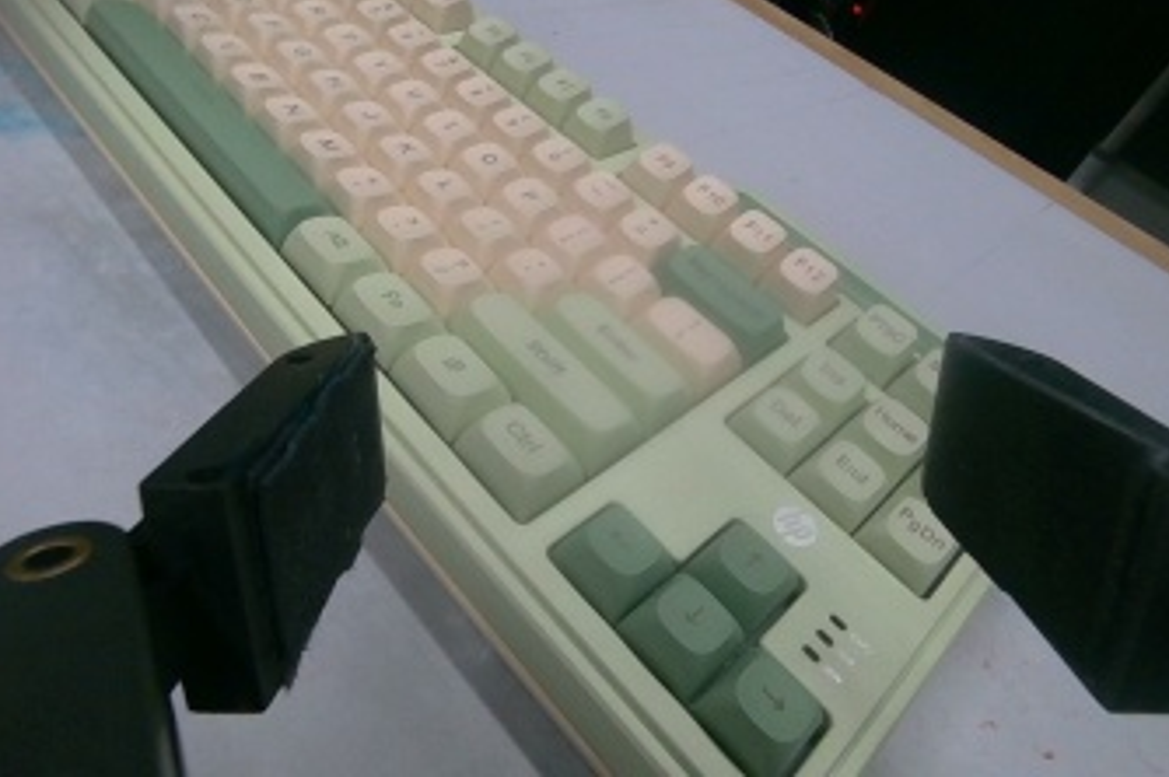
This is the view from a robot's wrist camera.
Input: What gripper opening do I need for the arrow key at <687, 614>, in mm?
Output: Probably around 17 millimeters.
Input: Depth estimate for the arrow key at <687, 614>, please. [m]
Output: I'd say 0.14 meters.
